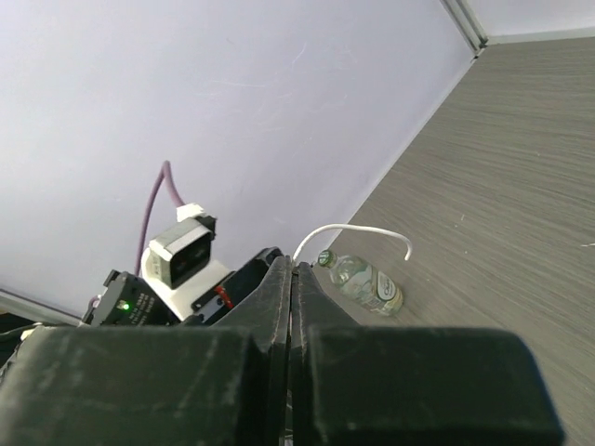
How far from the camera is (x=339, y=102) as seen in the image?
777 mm

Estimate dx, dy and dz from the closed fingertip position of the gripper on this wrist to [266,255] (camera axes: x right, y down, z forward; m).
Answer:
(-0.024, 0.009, 0.156)

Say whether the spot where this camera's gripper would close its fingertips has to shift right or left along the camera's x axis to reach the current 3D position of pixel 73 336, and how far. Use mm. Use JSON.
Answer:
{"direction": "left", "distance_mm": 18}

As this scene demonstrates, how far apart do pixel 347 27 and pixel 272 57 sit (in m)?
0.166

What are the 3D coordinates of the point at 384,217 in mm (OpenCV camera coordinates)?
(172, -9, 735)

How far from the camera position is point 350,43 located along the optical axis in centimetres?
73.8

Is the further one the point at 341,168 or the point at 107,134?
the point at 341,168

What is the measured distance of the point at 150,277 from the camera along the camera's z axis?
0.279m

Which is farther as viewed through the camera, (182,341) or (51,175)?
(51,175)

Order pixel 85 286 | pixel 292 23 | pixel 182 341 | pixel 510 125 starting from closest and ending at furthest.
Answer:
pixel 182 341 < pixel 510 125 < pixel 292 23 < pixel 85 286

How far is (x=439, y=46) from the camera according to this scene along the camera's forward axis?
0.808 m

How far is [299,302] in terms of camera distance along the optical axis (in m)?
0.096

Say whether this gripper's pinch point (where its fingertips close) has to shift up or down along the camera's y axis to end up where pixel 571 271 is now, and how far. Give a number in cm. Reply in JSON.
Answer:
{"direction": "down", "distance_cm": 4.2}

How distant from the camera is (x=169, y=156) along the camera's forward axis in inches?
27.61

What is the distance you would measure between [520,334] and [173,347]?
1.701ft

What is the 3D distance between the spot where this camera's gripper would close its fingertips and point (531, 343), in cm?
41.9

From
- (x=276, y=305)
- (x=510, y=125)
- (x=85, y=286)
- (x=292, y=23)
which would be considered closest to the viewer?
(x=276, y=305)

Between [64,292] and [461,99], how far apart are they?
0.903 meters

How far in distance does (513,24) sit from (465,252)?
0.510m

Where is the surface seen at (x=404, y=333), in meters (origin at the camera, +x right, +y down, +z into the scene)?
(0.010, 0.011, 0.034)

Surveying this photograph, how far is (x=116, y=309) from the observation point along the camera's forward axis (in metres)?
0.299

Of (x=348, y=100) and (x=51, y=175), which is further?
(x=348, y=100)

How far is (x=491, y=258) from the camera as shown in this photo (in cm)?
52.5

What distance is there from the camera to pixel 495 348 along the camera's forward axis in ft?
0.110

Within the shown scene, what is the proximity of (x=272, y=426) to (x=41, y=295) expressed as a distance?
2.737 ft

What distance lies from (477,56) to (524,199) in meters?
0.459

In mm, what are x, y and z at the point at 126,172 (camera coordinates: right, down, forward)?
(-326, -95, 686)
